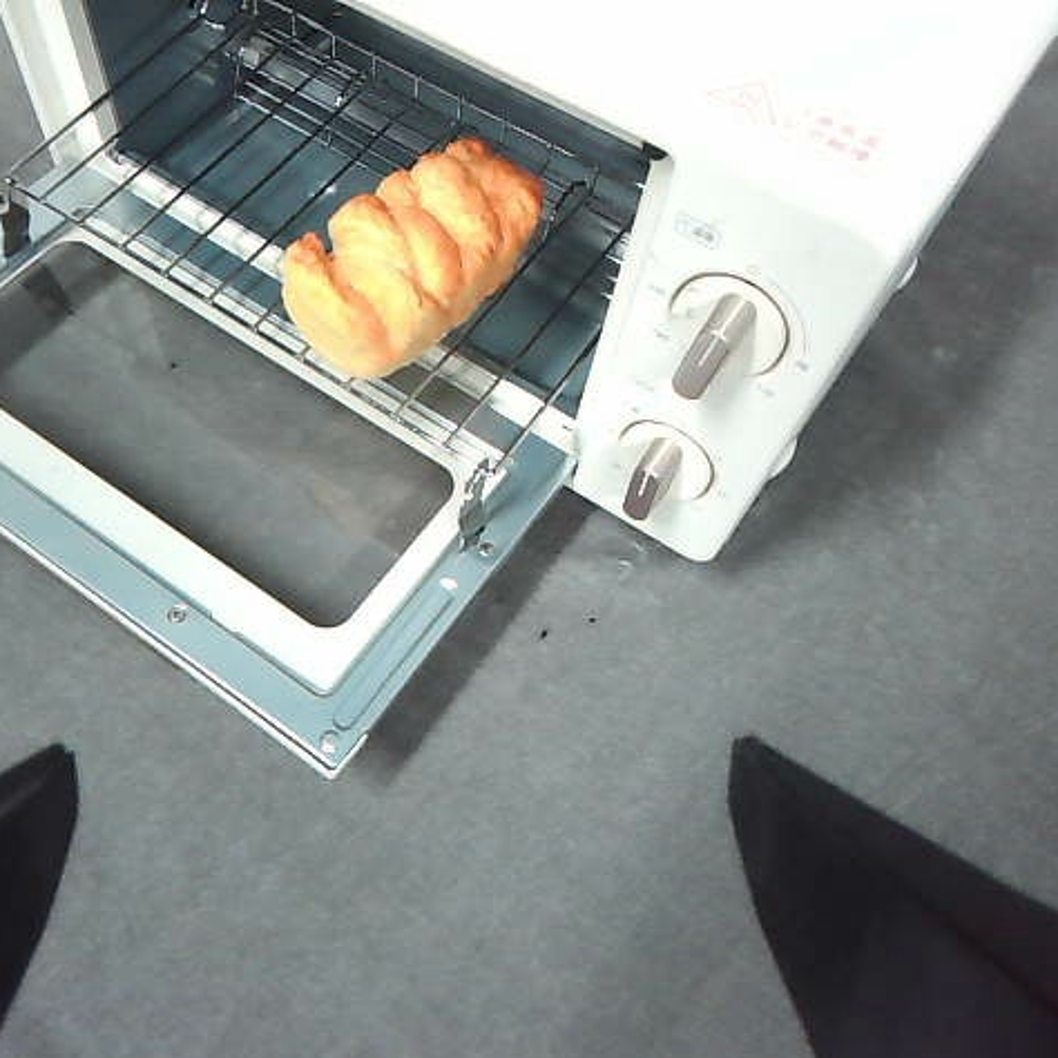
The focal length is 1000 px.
How wide is the golden-orange bread @ (422, 246) from the gripper's point of view?
0.056 m
Depth estimate for the golden-orange bread @ (422, 246), please.
0.362 m
